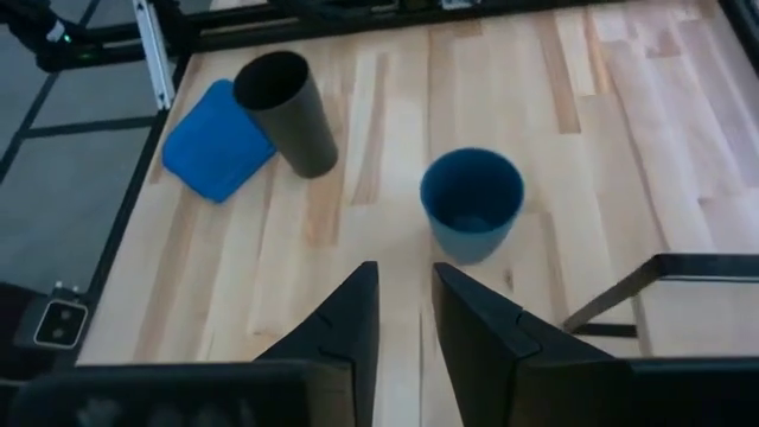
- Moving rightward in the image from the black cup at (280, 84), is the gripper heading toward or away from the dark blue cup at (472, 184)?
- toward
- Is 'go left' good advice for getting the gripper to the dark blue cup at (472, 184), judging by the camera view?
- no
